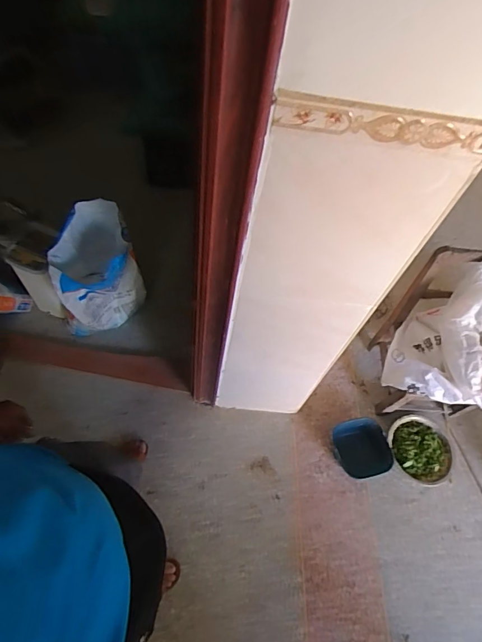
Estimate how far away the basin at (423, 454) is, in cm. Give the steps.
Opposite edges: (419, 415), (419, 483)
Physical span ≈ 26.2 cm
Apparent span = 483 − 415 = 68 px
Focal length ≈ 400 px
Depth = focal length × physical span ÷ apparent span = 400 × 26.2 ÷ 68 = 154.1 cm
